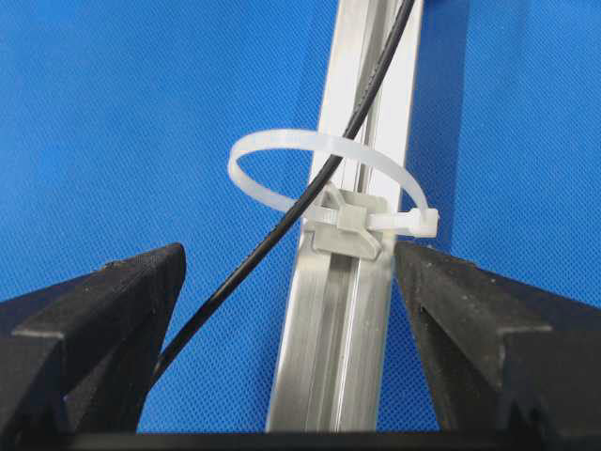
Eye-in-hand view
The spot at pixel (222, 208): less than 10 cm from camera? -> No
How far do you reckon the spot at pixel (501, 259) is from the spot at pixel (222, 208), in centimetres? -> The spot at pixel (222, 208) lies at a distance from the spot at pixel (501, 259) of about 9.9 cm.
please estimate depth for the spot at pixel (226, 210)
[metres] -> The spot at pixel (226, 210) is at a depth of 0.214 m.
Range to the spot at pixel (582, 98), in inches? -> The spot at pixel (582, 98) has a depth from the camera of 9.2 in.
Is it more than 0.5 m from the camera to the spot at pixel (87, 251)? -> No
